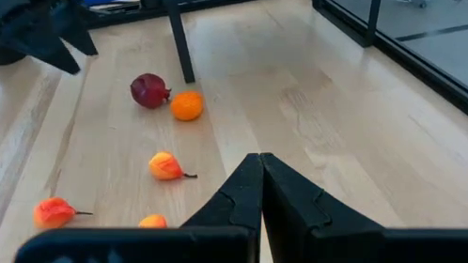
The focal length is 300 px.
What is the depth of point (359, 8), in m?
0.583
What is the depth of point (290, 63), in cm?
49.5
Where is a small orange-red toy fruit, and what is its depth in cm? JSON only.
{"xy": [155, 221], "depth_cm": 26.6}
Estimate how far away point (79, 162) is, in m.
0.364
